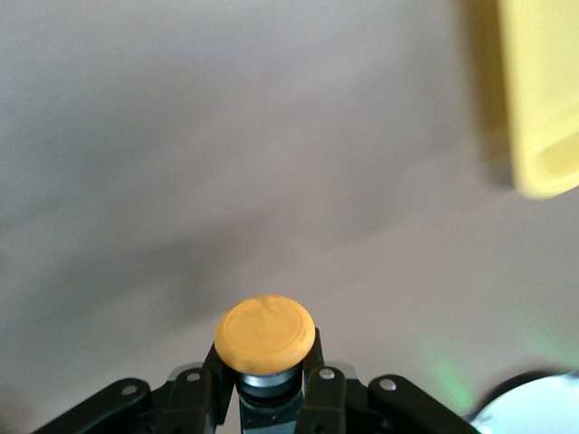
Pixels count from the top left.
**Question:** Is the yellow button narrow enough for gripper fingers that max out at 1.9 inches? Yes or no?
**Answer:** Yes.

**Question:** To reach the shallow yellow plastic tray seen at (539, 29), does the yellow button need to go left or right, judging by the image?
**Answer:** Right.

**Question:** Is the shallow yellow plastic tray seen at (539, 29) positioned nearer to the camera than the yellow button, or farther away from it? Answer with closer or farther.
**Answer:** Farther.

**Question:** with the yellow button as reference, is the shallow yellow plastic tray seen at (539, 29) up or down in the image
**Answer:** Up.

